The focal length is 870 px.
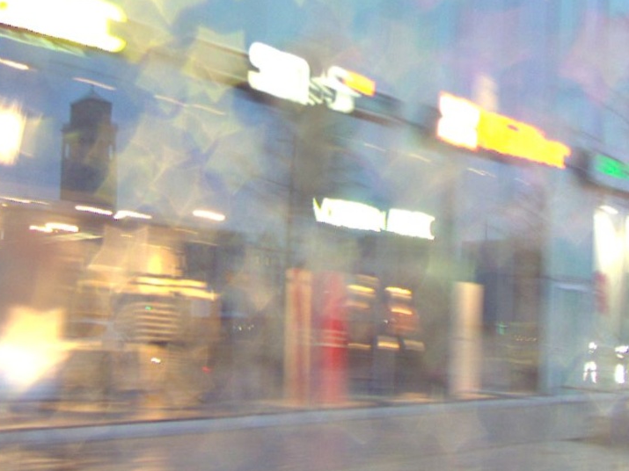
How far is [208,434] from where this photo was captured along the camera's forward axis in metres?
10.7

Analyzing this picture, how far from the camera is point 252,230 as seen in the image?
1189 centimetres

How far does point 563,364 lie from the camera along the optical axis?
18097mm

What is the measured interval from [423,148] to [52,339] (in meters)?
10.9

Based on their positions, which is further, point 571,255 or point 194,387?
point 571,255

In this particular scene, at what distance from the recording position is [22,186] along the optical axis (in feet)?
30.5

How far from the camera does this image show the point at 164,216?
3680cm

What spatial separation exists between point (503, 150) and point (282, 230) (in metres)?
4.22

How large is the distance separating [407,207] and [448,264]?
1.40 meters

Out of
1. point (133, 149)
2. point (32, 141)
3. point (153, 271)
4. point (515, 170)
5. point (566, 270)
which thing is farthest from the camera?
point (153, 271)

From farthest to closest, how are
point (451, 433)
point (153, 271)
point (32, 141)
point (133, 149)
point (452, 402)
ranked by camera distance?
point (153, 271) > point (452, 402) > point (451, 433) > point (133, 149) > point (32, 141)

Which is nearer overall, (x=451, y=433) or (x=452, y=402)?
(x=451, y=433)

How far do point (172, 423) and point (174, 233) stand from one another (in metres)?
26.3

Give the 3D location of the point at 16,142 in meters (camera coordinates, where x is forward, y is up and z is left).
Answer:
(9.46, 1.01, 3.31)

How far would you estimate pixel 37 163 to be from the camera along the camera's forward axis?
9.47 metres

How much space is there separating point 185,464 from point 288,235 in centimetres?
908

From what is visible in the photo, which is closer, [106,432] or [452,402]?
[106,432]

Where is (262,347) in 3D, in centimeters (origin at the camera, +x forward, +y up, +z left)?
(3076, -380, 185)

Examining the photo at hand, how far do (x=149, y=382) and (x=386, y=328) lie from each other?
5672 mm

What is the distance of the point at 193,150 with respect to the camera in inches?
446

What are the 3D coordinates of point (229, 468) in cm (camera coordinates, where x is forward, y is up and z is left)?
(753, -197, 74)

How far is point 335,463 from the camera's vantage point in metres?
9.29

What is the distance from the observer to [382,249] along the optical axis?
14025 millimetres
